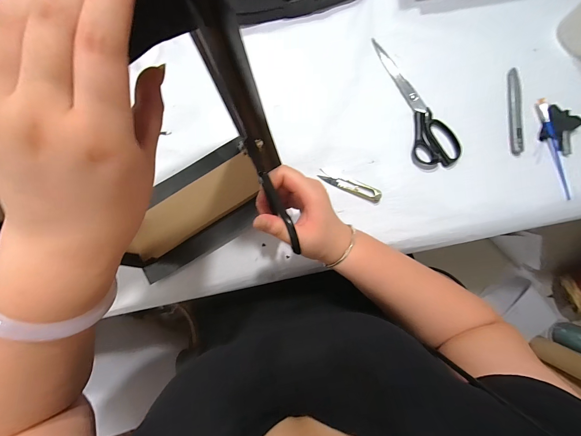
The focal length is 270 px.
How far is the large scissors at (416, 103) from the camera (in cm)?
44.4
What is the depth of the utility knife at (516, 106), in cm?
44.1
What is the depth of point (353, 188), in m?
0.43
